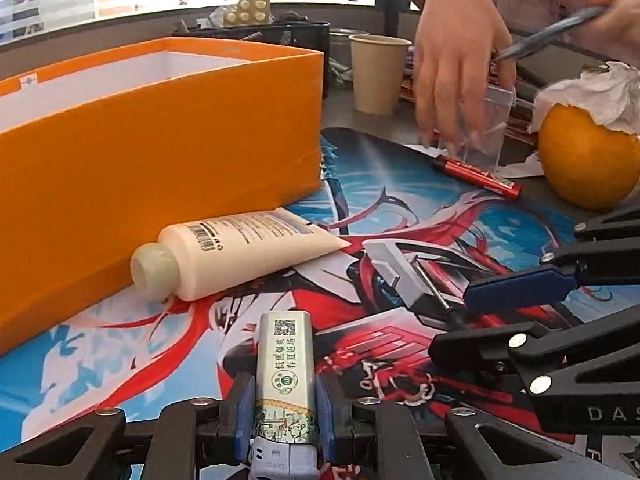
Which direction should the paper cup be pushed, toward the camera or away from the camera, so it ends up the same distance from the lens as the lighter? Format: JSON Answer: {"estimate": "toward the camera"}
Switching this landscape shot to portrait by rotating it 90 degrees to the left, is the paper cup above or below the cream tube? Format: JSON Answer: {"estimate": "above"}
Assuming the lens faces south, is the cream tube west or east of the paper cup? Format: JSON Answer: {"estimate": "east"}
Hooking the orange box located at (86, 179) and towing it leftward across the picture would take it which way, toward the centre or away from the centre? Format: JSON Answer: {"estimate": "away from the centre"}
